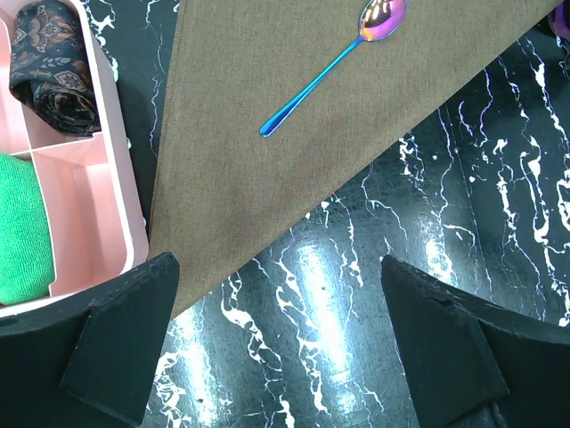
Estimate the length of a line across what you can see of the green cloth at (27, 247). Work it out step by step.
Actual size ≈ 10.7 cm
Endpoints: (27, 160), (27, 300)
Size in the image = 300 - 160 = 140 px
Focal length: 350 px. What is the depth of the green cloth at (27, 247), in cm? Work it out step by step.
Distance = focal length × actual size / size in the image = 350 × 10.7 / 140 = 26.7 cm
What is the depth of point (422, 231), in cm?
37.0
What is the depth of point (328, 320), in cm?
35.0
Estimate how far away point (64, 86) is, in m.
0.25
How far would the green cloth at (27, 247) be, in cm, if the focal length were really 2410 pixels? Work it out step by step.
Distance = focal length × actual size / size in the image = 2410 × 10.7 / 140 = 184.2 cm
